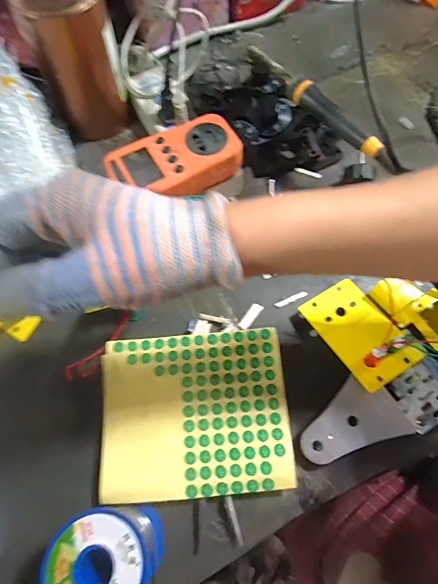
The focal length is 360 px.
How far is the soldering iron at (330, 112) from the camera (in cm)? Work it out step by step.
Opposite edges: (248, 46), (396, 174)
True size parallel to the image plane ≈ 19.4 cm
Size in pixels = sqrt((396 - 248)^2 + (174 - 46)^2) = 196 px
Distance from the camera = focal length * true size / size in pixels = 360 * 19.4 / 196 = 35.6 cm
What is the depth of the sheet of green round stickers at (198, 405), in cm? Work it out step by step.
Opposite edges: (102, 420), (290, 420)
True size parallel to the image plane ≈ 15.9 cm
Size in pixels = 290 - 102 = 188 px
Distance from the camera = focal length * true size / size in pixels = 360 * 15.9 / 188 = 30.4 cm
